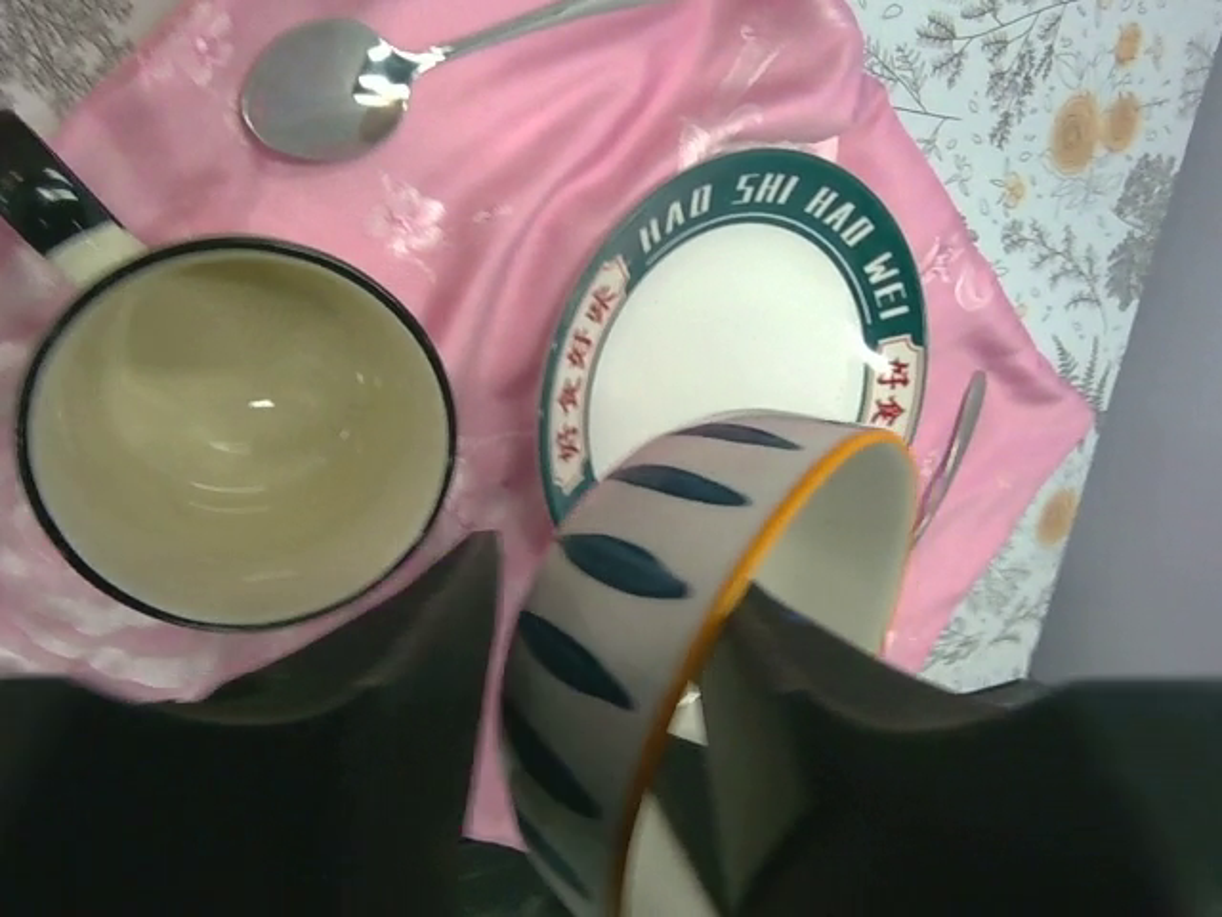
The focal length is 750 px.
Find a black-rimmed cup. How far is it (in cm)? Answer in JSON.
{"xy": [235, 409], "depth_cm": 22.9}
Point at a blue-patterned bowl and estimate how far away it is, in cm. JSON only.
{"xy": [787, 505], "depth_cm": 11.0}
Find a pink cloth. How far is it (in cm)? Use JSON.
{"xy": [527, 144], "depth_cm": 25.2}
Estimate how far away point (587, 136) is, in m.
0.259
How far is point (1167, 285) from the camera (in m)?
0.480
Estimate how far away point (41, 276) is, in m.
0.193
